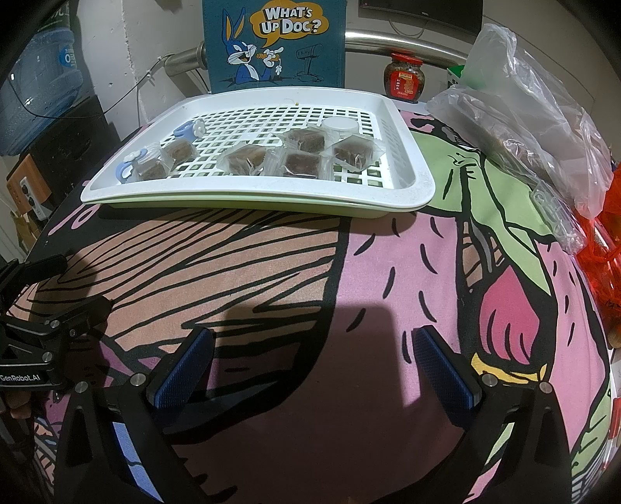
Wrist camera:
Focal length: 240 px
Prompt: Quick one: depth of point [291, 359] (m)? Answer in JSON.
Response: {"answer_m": 0.11}

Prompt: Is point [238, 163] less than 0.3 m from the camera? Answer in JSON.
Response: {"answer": true}

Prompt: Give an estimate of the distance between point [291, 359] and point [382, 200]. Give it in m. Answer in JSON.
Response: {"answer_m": 0.09}

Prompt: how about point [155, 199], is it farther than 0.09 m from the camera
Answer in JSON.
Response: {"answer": true}

